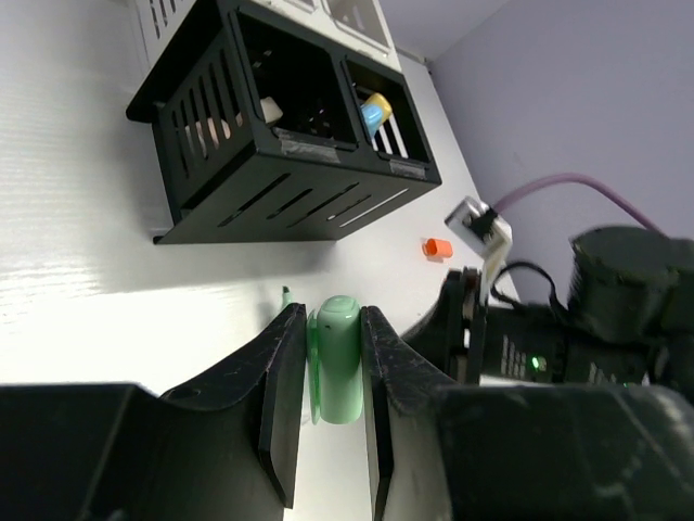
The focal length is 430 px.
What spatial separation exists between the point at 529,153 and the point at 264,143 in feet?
2.121

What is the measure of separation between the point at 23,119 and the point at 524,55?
735 millimetres

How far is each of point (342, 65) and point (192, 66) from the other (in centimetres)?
9.9

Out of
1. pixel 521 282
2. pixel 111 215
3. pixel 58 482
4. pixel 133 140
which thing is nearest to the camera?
pixel 58 482

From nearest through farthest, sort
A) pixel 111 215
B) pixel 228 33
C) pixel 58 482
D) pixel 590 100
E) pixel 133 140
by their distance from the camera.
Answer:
pixel 58 482 < pixel 228 33 < pixel 111 215 < pixel 133 140 < pixel 590 100

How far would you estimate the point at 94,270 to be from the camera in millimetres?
257

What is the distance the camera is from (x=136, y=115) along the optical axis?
307 mm

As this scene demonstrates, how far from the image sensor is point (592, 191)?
680 millimetres

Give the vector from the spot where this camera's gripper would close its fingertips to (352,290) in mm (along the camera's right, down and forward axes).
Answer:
(9, 7, 272)

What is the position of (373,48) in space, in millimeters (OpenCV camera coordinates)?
(19, -177, 342)

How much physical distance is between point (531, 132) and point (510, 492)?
802 mm

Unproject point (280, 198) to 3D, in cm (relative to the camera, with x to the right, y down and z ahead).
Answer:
(-4.5, -4.4, 27.3)

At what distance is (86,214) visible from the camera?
0.264m

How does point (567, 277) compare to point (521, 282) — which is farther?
point (521, 282)

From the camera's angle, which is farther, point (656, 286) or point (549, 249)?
point (549, 249)

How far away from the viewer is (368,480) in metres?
0.354

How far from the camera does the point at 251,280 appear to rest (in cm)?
33.7

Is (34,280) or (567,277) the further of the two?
(567,277)

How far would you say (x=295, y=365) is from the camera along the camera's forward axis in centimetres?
12.0

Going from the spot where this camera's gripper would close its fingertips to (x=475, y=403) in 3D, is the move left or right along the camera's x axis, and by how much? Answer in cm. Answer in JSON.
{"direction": "right", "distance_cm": 1.6}

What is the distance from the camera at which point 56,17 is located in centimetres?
29.4

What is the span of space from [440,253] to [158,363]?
0.371 m

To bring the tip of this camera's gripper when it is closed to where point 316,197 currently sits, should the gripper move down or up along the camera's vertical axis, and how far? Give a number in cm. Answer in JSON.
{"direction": "up", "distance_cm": 6.4}

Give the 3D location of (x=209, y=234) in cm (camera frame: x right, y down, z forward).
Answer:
(-9.9, -2.2, 30.0)

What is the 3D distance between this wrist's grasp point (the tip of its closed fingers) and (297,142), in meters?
0.120

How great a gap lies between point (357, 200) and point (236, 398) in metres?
0.264

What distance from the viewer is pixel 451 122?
0.823 m
